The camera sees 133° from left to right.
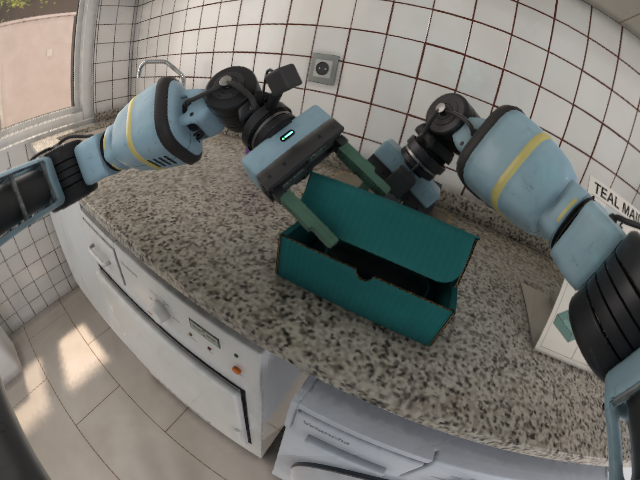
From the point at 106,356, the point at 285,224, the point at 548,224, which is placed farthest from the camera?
the point at 106,356

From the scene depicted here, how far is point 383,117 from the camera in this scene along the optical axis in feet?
2.258

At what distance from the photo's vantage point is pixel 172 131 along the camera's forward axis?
0.901 ft

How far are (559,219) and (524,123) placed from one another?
101 mm

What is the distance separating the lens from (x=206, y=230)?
43.0cm

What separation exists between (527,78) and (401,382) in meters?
0.727

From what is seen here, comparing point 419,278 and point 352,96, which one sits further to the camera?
point 352,96

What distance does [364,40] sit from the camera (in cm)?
60.4

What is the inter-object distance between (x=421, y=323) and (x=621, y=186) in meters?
0.768

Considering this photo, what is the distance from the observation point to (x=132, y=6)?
80.7cm

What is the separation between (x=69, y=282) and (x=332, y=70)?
1755 mm

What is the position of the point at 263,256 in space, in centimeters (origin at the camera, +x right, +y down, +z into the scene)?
(-8.4, 2.5, 40.3)

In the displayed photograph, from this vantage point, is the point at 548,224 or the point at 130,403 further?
the point at 130,403

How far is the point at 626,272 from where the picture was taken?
0.334 ft

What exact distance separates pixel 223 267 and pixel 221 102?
0.218 meters

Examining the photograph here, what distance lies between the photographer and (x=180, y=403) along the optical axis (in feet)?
2.965

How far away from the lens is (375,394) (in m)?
0.250

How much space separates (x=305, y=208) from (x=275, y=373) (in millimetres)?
318

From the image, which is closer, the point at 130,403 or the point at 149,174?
the point at 149,174

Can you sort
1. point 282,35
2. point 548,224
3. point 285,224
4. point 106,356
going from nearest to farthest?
point 548,224 → point 285,224 → point 282,35 → point 106,356

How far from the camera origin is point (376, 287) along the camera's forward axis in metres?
0.307

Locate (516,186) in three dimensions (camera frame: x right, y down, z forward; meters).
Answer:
(0.183, -0.050, 0.208)

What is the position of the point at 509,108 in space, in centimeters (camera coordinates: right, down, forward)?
(19.7, -13.7, 21.5)
